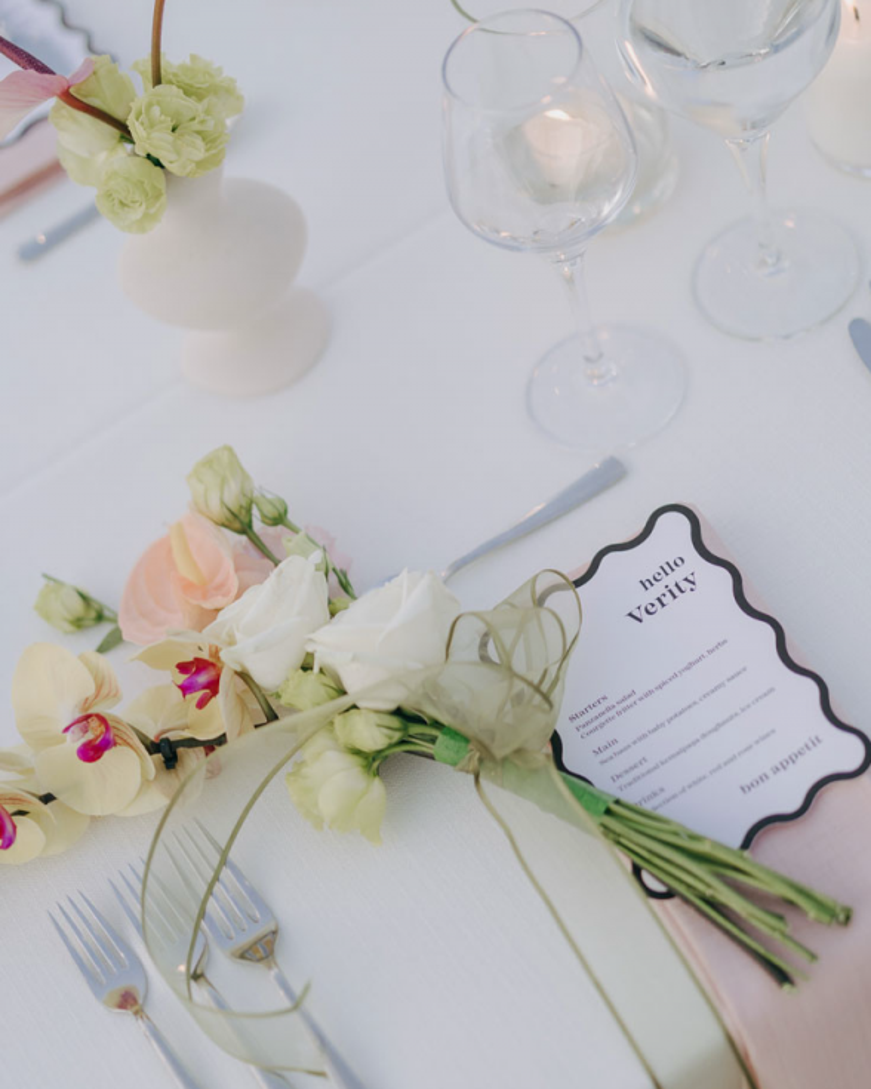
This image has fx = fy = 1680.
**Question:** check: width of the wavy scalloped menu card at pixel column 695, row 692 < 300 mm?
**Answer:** Yep.

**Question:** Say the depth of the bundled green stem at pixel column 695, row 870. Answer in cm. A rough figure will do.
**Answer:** 59 cm.

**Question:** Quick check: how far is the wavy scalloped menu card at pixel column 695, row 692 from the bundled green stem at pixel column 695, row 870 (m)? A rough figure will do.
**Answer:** 0.08 m.

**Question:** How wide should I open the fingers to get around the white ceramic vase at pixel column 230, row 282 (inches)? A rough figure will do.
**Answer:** 4 in.

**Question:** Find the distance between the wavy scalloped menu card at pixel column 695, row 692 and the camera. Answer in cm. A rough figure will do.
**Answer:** 65 cm.

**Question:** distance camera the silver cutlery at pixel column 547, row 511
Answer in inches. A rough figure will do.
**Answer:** 29 in.

